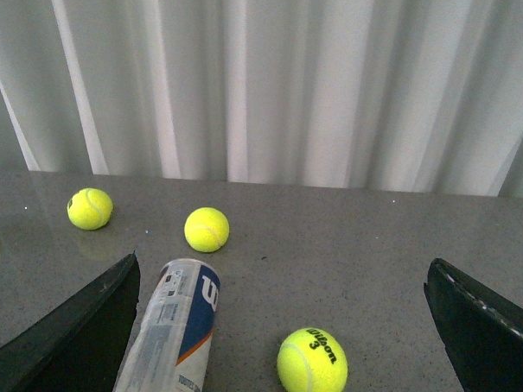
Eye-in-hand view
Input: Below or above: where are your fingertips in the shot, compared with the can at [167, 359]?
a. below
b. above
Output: b
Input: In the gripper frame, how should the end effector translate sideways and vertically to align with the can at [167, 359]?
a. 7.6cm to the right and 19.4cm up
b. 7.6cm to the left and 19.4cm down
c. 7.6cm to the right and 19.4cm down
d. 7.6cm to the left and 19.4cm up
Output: b
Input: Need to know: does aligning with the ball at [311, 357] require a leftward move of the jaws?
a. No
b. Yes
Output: a
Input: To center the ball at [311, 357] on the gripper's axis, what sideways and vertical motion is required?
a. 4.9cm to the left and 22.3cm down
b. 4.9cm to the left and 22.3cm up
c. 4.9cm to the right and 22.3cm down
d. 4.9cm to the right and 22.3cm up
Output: c
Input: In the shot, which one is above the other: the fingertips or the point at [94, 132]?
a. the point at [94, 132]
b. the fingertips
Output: a
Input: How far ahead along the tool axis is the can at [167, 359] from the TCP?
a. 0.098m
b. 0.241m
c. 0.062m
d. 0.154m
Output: a
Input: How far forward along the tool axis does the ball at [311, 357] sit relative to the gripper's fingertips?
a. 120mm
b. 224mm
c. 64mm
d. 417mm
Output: a
